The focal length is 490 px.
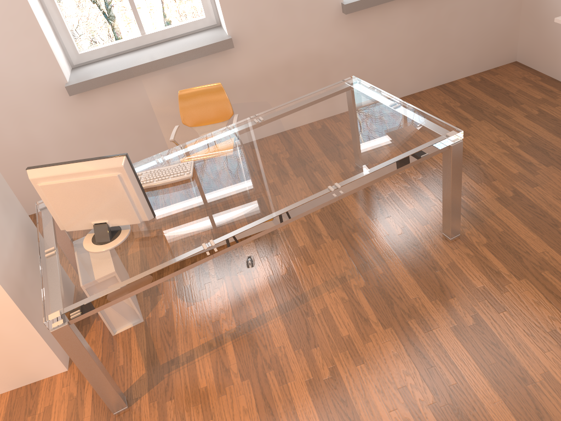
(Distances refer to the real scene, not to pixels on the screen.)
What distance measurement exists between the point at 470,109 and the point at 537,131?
2.08ft

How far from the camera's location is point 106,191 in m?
2.29

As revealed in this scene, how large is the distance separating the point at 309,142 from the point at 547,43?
2842 millimetres

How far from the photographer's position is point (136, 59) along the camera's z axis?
388cm

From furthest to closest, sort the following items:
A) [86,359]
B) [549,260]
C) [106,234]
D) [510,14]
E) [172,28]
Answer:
[510,14] → [172,28] → [549,260] → [106,234] → [86,359]

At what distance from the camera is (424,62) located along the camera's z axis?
177 inches

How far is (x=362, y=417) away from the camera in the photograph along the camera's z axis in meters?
2.24

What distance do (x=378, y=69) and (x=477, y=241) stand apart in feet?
6.83

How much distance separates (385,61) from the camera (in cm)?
438

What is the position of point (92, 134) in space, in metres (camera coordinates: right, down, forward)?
(-1.56, -0.63, 4.05)

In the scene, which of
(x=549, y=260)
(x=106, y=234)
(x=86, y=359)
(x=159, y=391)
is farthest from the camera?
(x=549, y=260)

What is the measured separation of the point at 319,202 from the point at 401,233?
983 millimetres

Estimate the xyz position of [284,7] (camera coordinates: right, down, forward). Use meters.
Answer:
(0.03, -1.62, 3.89)

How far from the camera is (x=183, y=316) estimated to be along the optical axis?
117 inches

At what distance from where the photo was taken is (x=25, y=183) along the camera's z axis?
163 inches

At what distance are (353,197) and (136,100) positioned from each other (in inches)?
76.6

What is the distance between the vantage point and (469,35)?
4.46m

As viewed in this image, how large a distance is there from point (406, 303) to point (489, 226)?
81cm

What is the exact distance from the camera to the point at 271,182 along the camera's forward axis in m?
2.56

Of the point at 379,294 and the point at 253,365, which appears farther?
the point at 379,294

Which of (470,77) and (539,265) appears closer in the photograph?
(539,265)

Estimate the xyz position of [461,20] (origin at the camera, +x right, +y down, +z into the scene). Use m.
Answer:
(1.62, -1.70, 4.36)

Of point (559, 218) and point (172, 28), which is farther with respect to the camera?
point (172, 28)
